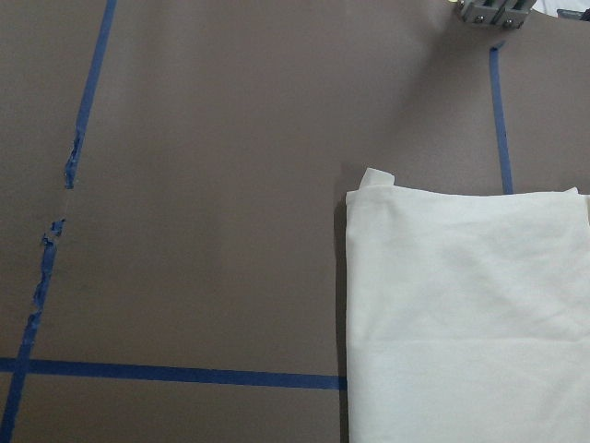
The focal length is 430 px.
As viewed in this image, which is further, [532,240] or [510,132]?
[510,132]

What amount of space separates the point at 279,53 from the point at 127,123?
162 millimetres

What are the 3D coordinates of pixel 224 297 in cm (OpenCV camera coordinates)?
(-5.7, 5.9, 34.4)

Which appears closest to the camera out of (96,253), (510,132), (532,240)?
(96,253)

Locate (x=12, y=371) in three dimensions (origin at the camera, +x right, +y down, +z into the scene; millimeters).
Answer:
(-207, 108, 312)

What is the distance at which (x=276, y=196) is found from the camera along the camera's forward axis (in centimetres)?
37.7

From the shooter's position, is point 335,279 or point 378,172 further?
point 378,172

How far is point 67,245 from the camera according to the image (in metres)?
0.346

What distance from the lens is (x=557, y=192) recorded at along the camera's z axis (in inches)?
16.01

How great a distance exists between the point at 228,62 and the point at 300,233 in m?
0.186

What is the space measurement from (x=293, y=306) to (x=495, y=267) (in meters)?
0.181

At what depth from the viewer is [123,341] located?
12.83 inches

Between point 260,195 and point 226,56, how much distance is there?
0.150m

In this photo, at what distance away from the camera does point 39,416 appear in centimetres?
30.4

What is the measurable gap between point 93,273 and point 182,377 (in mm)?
109

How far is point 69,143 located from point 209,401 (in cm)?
24.9

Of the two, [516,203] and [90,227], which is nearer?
[90,227]

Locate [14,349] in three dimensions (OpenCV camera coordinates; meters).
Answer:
(-0.209, 0.093, 0.317)

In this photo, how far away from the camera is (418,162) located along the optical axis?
0.402 m

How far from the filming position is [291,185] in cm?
38.2

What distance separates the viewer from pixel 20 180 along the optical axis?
36.0 centimetres

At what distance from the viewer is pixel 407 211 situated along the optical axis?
38.4 centimetres

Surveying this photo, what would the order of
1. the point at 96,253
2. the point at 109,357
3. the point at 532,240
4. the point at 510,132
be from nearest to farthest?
the point at 109,357 → the point at 96,253 → the point at 532,240 → the point at 510,132
